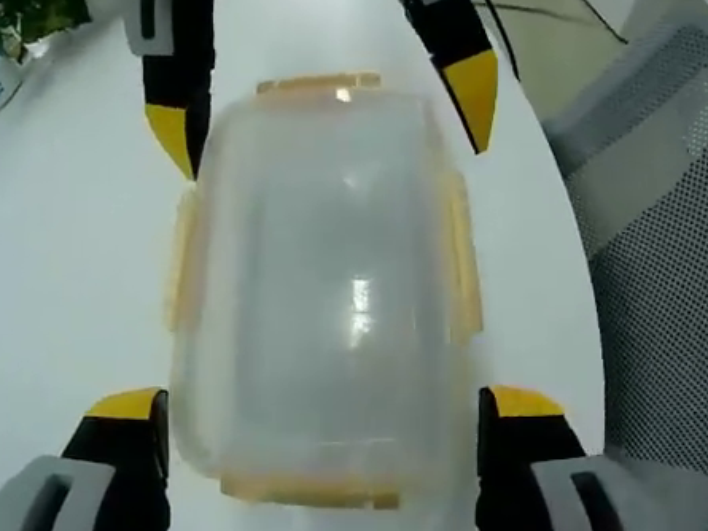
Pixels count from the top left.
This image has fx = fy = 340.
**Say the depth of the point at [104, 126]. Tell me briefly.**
Looking through the camera, the point at [104, 126] is about 25.1 centimeters away.

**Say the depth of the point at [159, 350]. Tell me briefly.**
Looking through the camera, the point at [159, 350] is about 18.1 centimeters away.

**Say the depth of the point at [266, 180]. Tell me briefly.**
Looking through the camera, the point at [266, 180] is about 21.0 centimeters away.

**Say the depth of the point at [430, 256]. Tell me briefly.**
Looking through the camera, the point at [430, 256] is about 18.8 centimeters away.

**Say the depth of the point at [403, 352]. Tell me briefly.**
Looking through the camera, the point at [403, 352] is about 17.5 centimeters away.

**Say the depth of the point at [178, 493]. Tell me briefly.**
Looking through the camera, the point at [178, 493] is about 15.2 centimeters away.

